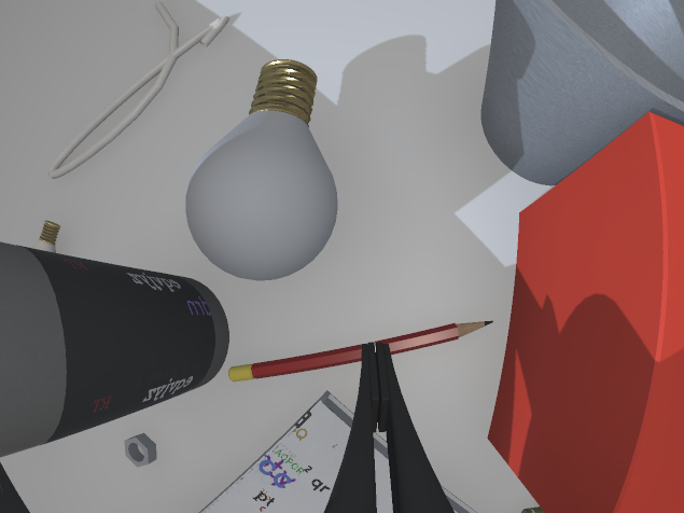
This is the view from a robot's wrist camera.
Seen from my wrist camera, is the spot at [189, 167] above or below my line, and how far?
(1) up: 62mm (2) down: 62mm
1
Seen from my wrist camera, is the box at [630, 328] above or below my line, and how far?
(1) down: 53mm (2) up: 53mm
2
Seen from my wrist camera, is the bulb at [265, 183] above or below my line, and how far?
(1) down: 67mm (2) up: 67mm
2
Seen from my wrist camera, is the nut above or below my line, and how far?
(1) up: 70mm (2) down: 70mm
2
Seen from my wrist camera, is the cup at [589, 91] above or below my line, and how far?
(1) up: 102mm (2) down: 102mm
1
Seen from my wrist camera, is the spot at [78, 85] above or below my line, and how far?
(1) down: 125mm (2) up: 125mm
2
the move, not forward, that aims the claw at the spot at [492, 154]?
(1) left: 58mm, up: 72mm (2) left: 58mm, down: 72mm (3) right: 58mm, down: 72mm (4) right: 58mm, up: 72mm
4
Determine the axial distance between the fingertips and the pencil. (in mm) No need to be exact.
10mm.
